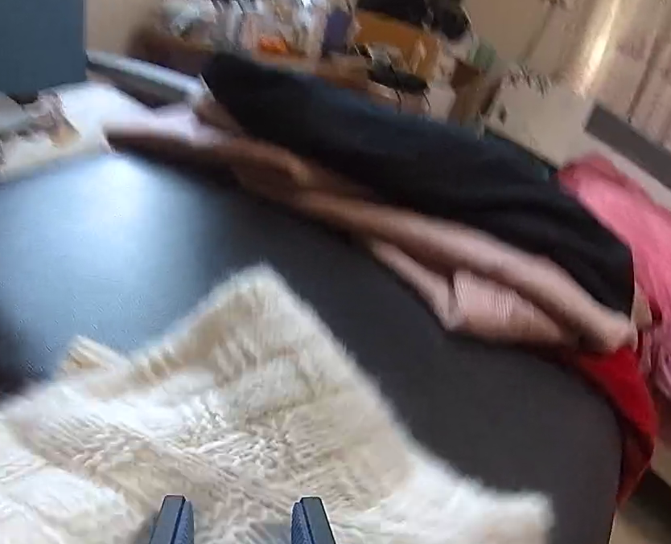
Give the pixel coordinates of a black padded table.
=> (108, 219)
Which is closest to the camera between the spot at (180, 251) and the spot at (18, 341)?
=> the spot at (18, 341)
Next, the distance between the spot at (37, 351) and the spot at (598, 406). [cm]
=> 42.3 cm
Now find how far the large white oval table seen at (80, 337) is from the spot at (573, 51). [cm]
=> not in frame
